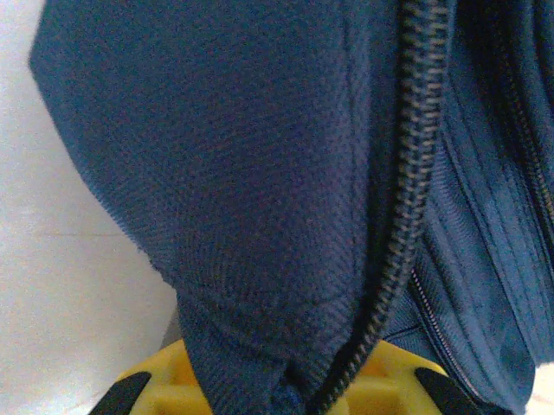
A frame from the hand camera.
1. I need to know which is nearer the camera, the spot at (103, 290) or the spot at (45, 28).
The spot at (45, 28) sits closer.
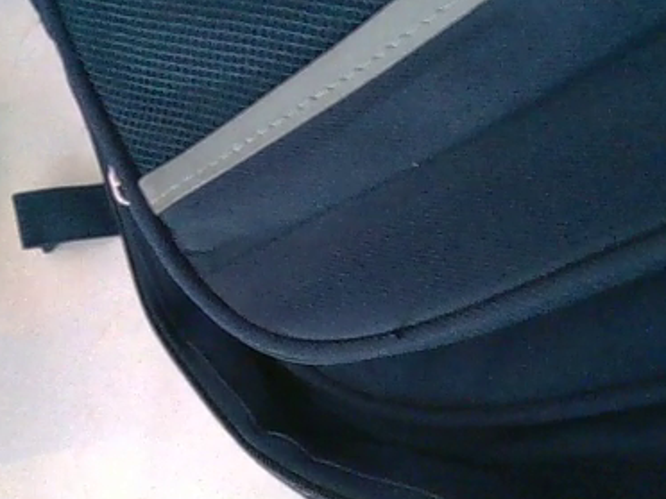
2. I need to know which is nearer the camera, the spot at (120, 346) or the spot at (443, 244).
The spot at (443, 244) sits closer.
